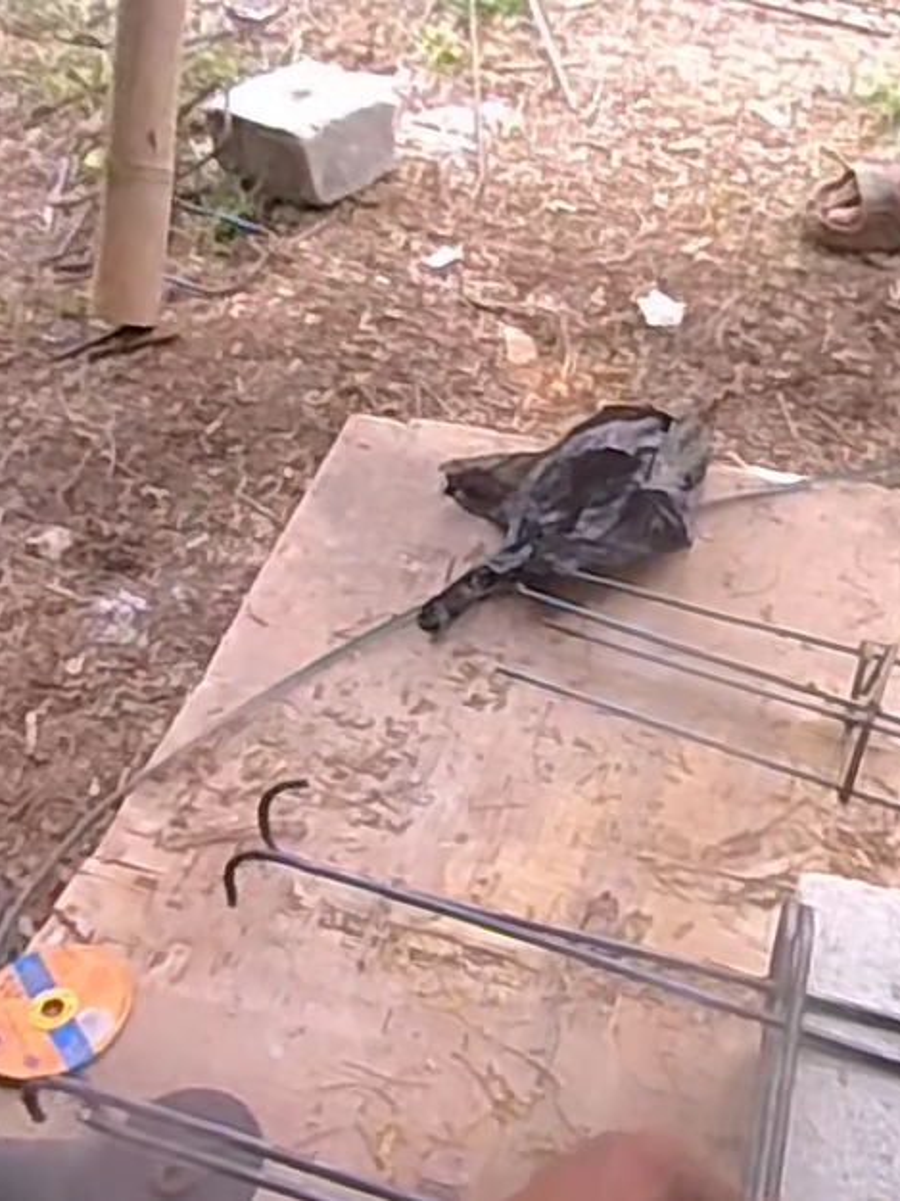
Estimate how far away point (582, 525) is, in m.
1.095
